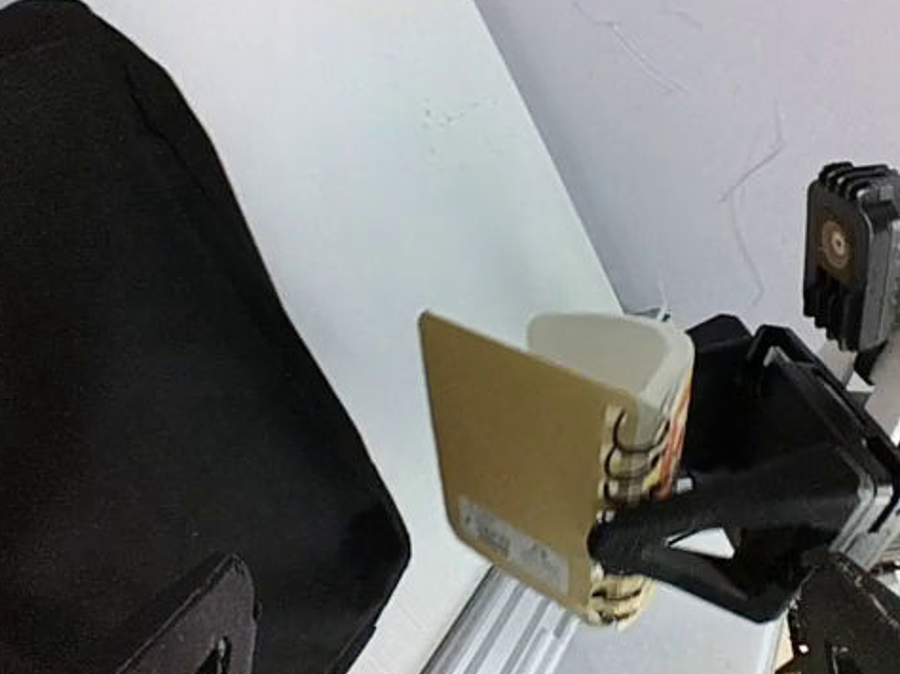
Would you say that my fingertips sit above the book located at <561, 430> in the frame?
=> No
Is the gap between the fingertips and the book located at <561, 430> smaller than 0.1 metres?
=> Yes
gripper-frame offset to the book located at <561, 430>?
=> Right 0.007 metres; down 0.028 metres; forward 0.074 metres
